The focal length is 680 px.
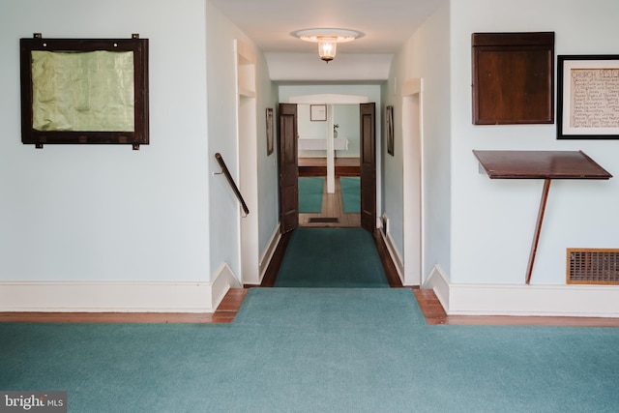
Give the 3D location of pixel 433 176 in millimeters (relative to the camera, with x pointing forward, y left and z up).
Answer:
(5109, -940, 227)

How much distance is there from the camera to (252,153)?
6.86 metres

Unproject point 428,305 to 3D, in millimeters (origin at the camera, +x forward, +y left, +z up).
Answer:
(4609, -815, -673)

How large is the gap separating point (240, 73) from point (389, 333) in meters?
3.41

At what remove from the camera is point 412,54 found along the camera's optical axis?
623 centimetres

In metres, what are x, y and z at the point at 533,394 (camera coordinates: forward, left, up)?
(3.17, -1.05, -0.88)

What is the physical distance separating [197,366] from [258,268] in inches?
139

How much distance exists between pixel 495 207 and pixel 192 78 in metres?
2.14

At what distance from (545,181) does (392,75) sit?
4346 millimetres

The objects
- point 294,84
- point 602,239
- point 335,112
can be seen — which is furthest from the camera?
point 335,112

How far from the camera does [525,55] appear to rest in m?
4.27

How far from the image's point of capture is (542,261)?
4414 mm

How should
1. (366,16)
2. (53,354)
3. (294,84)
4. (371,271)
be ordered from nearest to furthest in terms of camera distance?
(53,354) → (366,16) → (371,271) → (294,84)

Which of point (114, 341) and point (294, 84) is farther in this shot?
point (294, 84)

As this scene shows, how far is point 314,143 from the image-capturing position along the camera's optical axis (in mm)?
19094

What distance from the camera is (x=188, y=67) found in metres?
4.38

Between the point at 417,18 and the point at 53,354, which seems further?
the point at 417,18

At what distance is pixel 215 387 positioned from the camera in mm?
3281

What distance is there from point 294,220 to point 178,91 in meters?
6.08

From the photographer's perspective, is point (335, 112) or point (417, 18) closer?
point (417, 18)

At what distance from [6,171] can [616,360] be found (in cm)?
391

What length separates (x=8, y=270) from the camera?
15.0 feet

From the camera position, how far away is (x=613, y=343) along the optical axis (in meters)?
3.88
